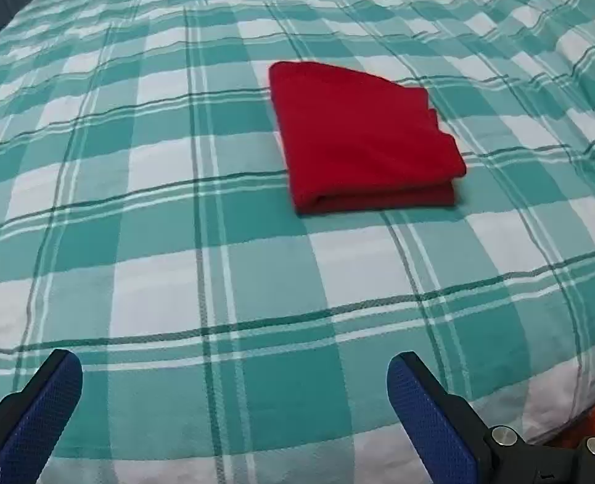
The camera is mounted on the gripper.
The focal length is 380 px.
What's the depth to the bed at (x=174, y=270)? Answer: 0.309 m.
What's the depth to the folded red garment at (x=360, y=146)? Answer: 0.396 m.
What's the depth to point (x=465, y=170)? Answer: 0.365 m.
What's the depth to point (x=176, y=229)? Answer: 0.338 m.
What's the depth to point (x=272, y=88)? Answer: 0.469 m.
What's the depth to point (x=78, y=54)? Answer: 0.585 m.
